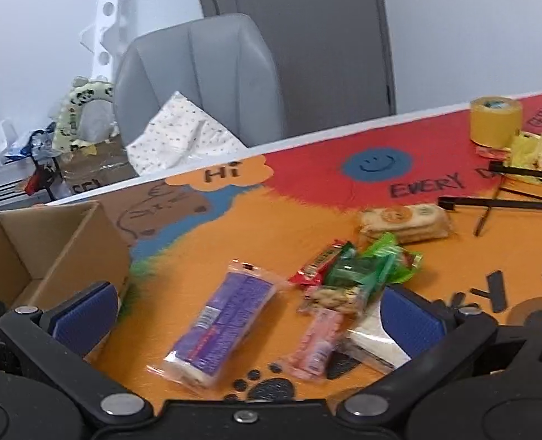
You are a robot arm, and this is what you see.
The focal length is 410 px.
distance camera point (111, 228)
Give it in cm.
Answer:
38.2
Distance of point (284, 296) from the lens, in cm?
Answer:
37.7
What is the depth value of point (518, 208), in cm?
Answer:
39.8
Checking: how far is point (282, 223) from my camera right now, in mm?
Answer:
470
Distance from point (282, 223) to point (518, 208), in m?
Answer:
0.268
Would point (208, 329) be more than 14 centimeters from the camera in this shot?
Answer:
Yes
